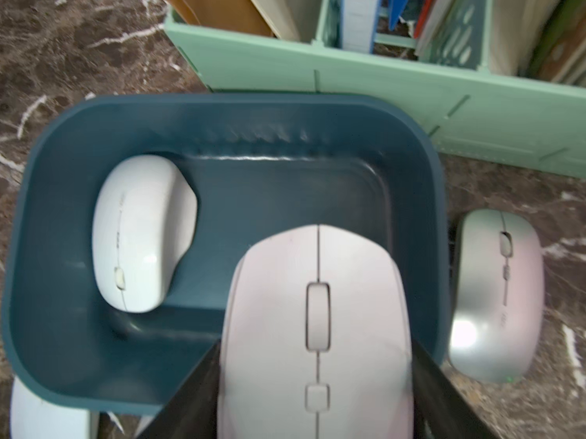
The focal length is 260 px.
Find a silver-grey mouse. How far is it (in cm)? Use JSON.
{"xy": [499, 257], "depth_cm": 17.8}
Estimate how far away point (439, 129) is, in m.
0.18
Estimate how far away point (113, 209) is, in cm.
18.6
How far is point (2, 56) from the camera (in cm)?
24.8
